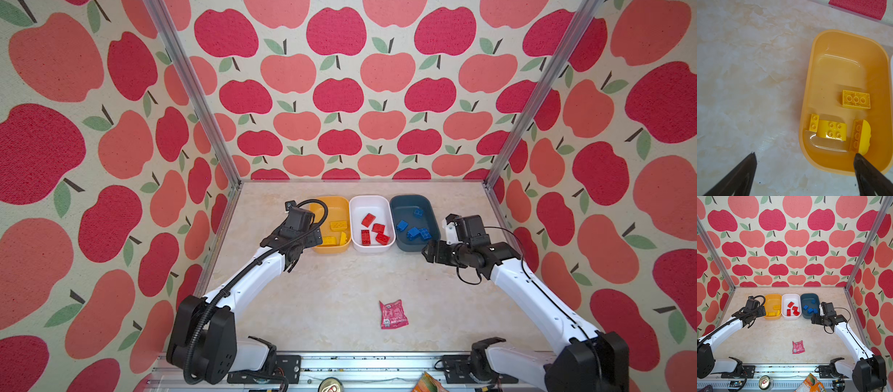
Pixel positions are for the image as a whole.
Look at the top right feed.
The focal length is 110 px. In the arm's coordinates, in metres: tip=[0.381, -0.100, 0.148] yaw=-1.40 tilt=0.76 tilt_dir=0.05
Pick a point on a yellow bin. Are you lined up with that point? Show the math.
Yellow bin: pixel (845, 51)
Spot straight below the gripper: (796, 142)
Gap right in the picture ≈ 0.115 m
Gap up in the picture ≈ 0.193 m
Picture right, in the arm's axes = (cos(yaw), sin(yaw)) = (cos(-1.40), sin(-1.40)) = (0.170, -0.985)
Picture up, in the arm's axes = (-sin(yaw), cos(yaw)) = (0.985, 0.170)
Move = gap right * picture right + gap up * picture up = 0.115 * (0.170, -0.985) + 0.193 * (0.985, 0.170) = (0.210, -0.080) m
New position = tip + move = (0.381, -0.100) + (0.210, -0.080) = (0.591, -0.180) m
Length of the move = sqrt(0.210^2 + (-0.080)^2) = 0.225 m
Lined up (within 0.02 m)? 0.225 >= 0.02, so no
